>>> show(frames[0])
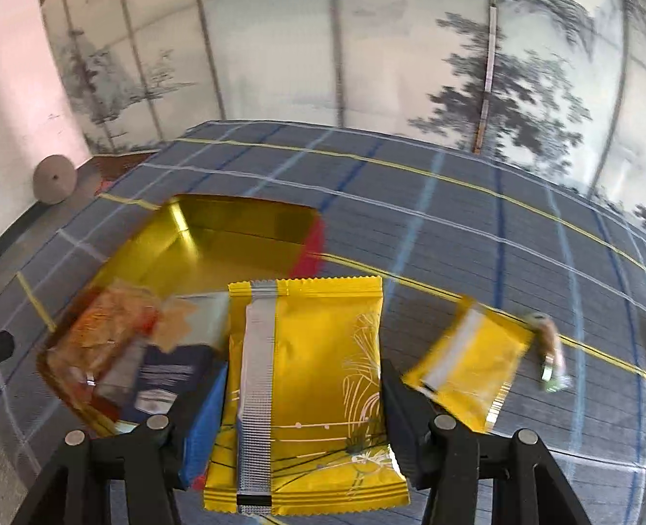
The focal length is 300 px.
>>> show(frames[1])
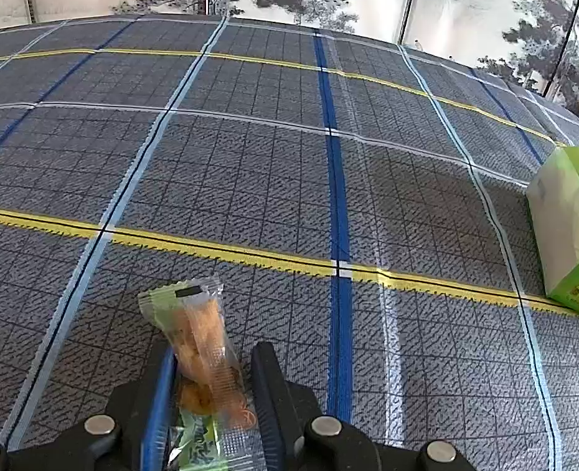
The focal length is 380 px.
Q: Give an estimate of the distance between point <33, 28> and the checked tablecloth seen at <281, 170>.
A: Close to 41.2 cm.
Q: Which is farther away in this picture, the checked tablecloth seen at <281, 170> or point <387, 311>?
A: It's the checked tablecloth seen at <281, 170>.
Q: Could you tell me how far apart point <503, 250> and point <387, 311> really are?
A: Close to 9.6 cm.
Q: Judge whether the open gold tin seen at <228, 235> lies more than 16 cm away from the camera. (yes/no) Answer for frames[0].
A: yes
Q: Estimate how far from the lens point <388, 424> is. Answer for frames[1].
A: Somewhere near 11.9 cm.
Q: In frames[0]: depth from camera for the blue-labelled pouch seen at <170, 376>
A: The blue-labelled pouch seen at <170, 376> sits about 15.3 cm away.
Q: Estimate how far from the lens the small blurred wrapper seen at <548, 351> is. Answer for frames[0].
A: Close to 18.6 cm.
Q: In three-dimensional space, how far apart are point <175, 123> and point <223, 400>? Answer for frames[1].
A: Roughly 17.1 cm in a straight line.
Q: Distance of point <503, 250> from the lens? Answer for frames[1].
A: The depth is 19.4 cm.
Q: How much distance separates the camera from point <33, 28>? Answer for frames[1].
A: That's 35.2 cm.
